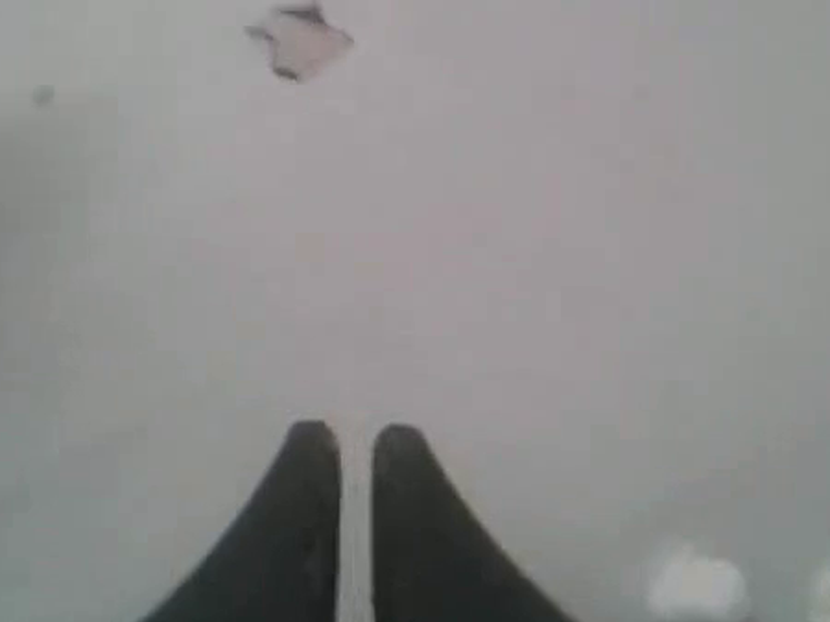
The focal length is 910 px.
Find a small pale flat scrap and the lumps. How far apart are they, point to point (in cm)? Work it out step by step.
Small pale flat scrap: at (301, 39), depth ≈ 23.8 cm
Lumps: at (699, 593), depth ≈ 20.6 cm
Gap across the image ≈ 16.1 cm
Depth gap = 23.8 - 20.6 = 3.2 cm
Straight-line distance = √(gap across the image² + depth gap²) = √(16.1² + 3.2²) = 16.4 cm
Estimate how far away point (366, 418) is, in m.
0.217
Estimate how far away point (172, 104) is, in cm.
23.6
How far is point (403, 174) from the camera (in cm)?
22.9
